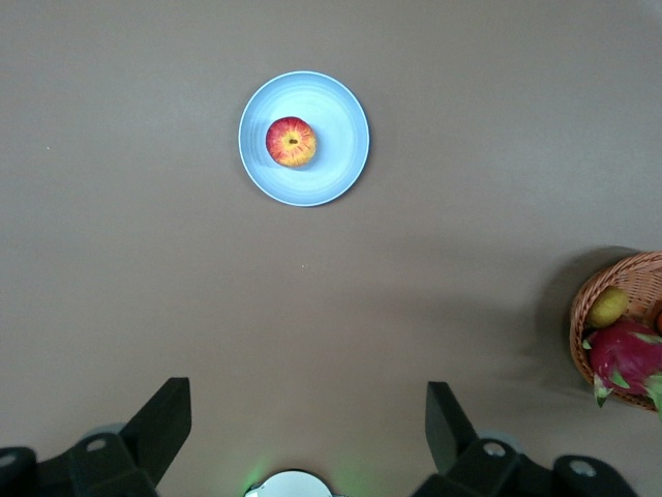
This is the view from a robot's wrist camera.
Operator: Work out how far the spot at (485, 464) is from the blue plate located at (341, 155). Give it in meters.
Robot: 0.563
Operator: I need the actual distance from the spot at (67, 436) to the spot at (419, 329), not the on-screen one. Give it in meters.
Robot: 0.679
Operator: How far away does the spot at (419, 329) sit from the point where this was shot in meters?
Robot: 0.686
